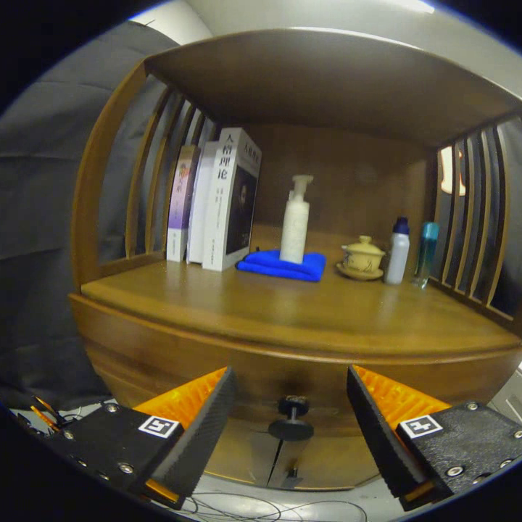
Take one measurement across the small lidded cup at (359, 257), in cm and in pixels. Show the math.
Real span: about 6.9 cm
Opposite edges: (343, 253), (381, 262)
Span in the image = sqrt((381 - 343)^2 + (262 - 253)^2) = 39 px
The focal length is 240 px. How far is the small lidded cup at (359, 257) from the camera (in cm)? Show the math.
Distance from the camera = focal length * real span / span in the image = 240 * 6.9 / 39 = 42.5 cm
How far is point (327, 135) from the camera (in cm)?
45.4
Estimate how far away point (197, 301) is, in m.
0.238
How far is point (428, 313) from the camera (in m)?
0.267
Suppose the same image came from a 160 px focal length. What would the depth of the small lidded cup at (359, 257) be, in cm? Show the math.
Distance from the camera = focal length * real span / span in the image = 160 * 6.9 / 39 = 28.3 cm
